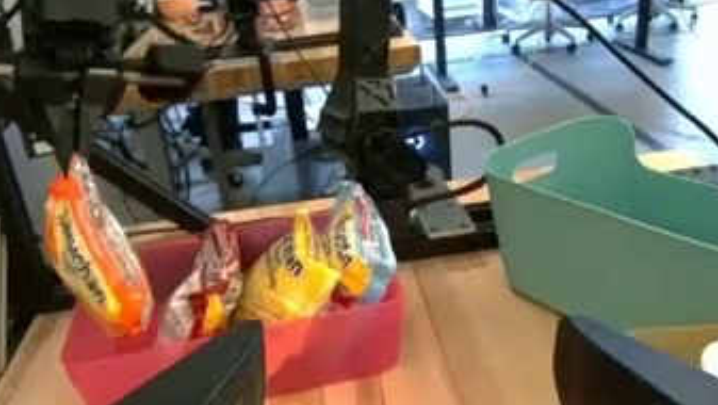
Query: Need depth of the surface at (567, 233) from the camera. Answer in inches.
Result: 20.8 inches
Query: I'd like the distance from the camera to the surface at (309, 69). Answer in inches.
Result: 63.2 inches
Query: How far is the surface at (309, 69) away from the surface at (235, 67)? Answer in inches.
Result: 6.7 inches
